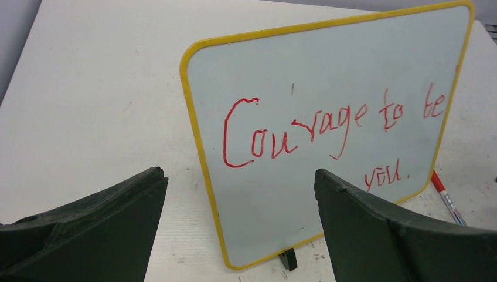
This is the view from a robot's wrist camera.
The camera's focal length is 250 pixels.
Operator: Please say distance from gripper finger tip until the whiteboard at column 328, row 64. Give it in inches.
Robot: 6.4 in.
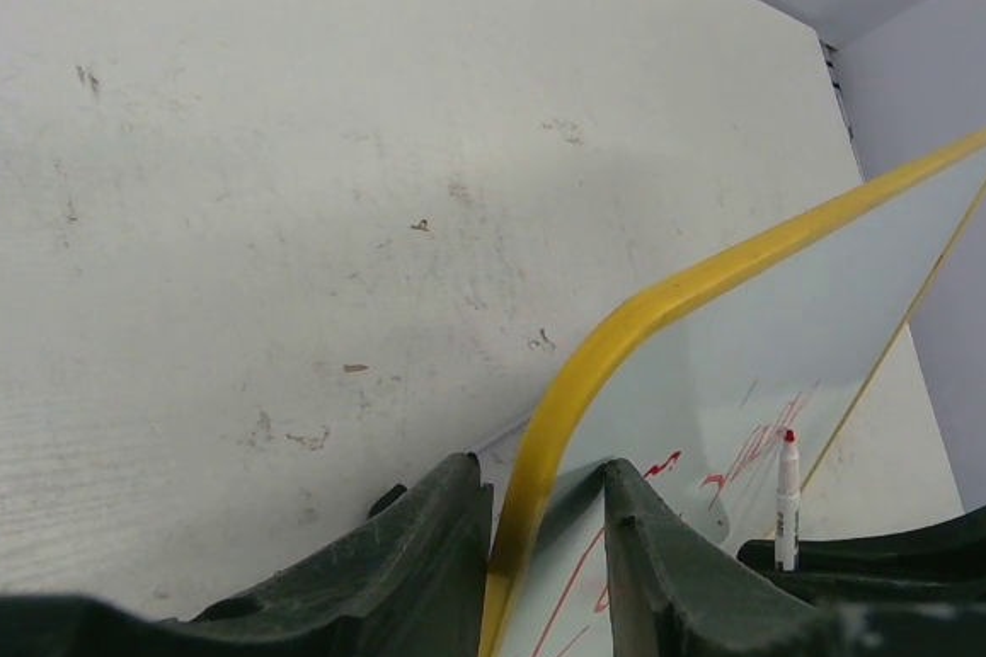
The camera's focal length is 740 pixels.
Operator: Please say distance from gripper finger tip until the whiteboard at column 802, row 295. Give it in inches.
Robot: 3.5 in.
